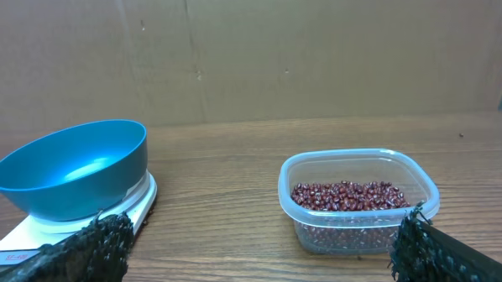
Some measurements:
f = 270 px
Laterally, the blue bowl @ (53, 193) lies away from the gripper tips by 21.7 cm left.
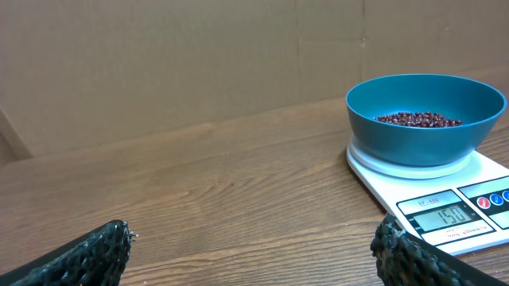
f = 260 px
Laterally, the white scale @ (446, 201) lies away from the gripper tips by 20.7 cm right.
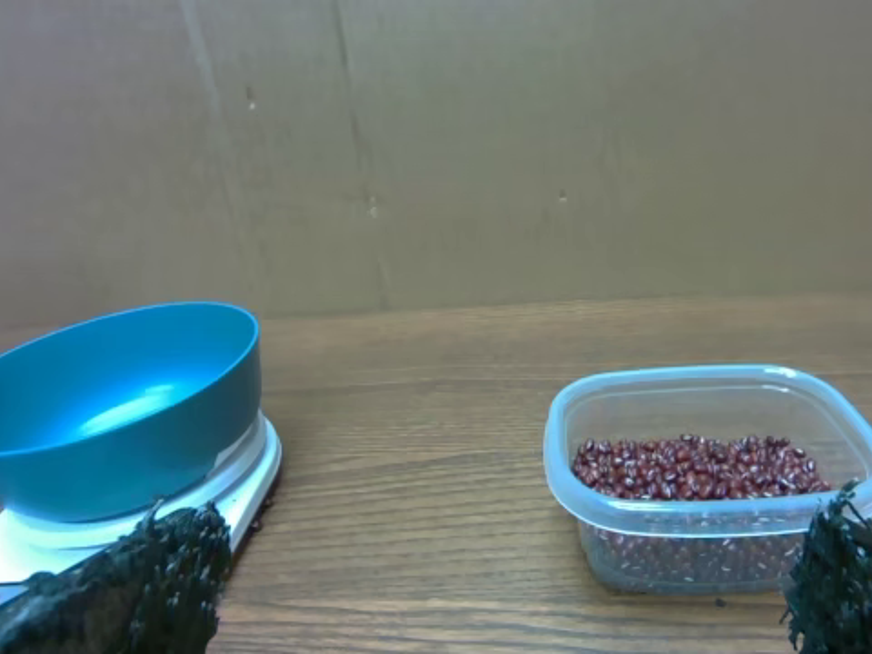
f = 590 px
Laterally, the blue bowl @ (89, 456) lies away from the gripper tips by 20.5 cm left.
